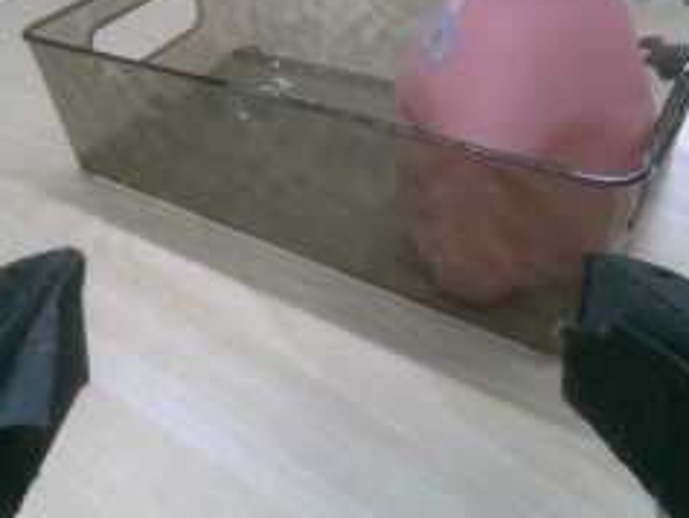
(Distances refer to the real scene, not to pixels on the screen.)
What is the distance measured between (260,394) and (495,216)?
0.099 metres

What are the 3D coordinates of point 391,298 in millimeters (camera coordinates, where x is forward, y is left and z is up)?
(250, -17, -15)

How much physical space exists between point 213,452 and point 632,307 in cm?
15.3

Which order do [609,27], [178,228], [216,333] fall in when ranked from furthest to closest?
[178,228]
[216,333]
[609,27]

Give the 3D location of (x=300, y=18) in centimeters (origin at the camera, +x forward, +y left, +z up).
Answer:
(37.1, 2.6, 14.3)

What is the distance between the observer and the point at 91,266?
270 millimetres

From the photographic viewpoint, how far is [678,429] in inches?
3.17

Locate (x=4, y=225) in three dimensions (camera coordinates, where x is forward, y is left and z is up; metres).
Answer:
(0.292, 0.167, 0.016)

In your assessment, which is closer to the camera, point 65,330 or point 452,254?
point 65,330

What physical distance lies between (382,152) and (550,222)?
0.175 feet

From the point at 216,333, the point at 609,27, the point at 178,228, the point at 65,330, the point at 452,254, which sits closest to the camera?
the point at 65,330

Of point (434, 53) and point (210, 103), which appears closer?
point (434, 53)

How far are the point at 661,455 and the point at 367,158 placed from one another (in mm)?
138

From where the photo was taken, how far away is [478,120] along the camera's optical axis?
0.187m

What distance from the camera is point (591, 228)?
0.603 feet

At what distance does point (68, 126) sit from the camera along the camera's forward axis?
298mm

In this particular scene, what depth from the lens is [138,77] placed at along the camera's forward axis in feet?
0.792

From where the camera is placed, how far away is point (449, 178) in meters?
0.194

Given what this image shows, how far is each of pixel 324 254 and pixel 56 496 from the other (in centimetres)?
12.9

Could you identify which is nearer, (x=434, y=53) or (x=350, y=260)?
(x=434, y=53)

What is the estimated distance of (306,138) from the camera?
0.213 meters

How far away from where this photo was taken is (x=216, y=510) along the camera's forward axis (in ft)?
0.629
